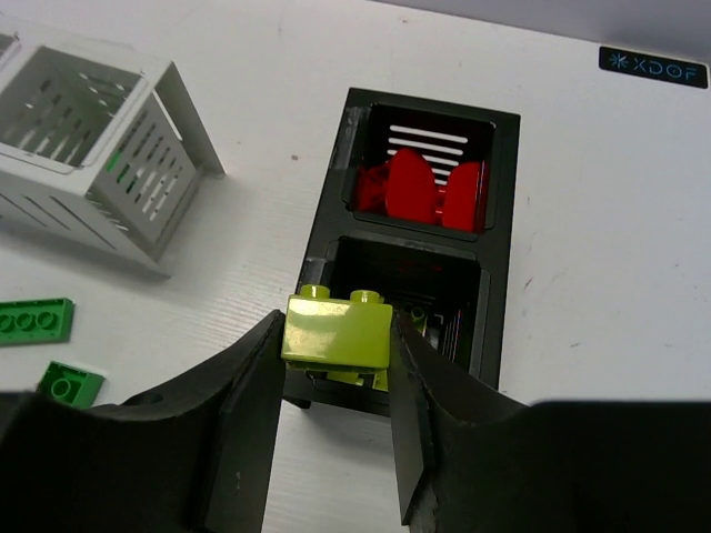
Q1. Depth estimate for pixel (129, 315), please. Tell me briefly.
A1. Somewhere near 0.350m.

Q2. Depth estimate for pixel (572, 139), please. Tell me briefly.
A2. Roughly 0.415m from the viewpoint.

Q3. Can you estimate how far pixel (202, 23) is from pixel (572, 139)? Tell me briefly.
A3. Roughly 0.399m in a straight line.

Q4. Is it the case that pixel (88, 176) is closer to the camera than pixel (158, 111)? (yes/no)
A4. Yes

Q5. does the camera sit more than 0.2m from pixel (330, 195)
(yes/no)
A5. Yes

